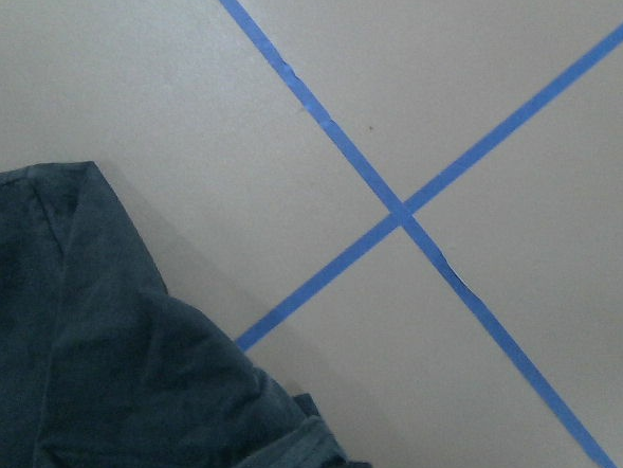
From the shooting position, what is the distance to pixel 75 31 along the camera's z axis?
13.00 inches

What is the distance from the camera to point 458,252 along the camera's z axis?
322mm

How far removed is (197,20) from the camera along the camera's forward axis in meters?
0.332

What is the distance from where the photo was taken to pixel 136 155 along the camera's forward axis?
323 mm

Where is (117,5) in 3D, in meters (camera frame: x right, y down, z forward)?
(-0.133, -0.157, 0.332)

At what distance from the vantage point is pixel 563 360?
12.47 inches

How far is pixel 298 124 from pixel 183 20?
108 mm

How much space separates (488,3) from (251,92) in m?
0.176

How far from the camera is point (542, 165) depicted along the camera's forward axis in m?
0.328

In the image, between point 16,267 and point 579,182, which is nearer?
point 16,267

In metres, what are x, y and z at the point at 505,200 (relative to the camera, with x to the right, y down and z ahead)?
(0.128, -0.022, 0.325)

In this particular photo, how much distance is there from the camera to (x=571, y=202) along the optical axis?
32.6 centimetres

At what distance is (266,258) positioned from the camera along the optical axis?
1.045 ft

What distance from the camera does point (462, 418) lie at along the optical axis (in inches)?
12.28

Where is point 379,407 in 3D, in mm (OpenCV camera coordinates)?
(43, 109, 311)

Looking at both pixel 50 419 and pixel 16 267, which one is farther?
pixel 16 267

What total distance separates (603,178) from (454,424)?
0.622 ft

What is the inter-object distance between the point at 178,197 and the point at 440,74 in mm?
195

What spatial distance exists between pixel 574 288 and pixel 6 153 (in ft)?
1.261

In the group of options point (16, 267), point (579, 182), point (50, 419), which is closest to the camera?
point (50, 419)

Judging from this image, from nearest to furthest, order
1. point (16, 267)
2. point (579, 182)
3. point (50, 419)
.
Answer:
point (50, 419) → point (16, 267) → point (579, 182)

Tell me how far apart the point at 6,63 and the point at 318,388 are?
0.988 ft
